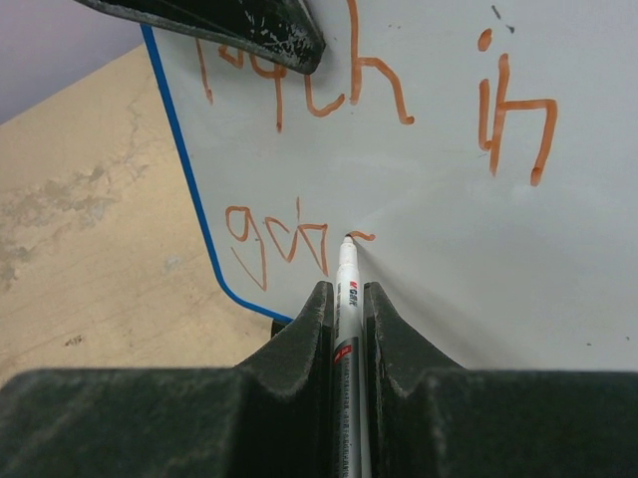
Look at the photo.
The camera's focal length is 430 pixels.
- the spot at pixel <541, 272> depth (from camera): 0.167 metres
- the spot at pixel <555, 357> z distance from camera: 0.189 metres
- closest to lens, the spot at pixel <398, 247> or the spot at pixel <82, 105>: the spot at pixel <398, 247>
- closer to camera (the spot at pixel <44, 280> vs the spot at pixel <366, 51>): the spot at pixel <366, 51>
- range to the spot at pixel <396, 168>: 0.172 metres
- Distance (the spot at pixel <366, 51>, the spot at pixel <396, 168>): 0.046 metres
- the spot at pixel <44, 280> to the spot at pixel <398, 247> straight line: 0.322 metres
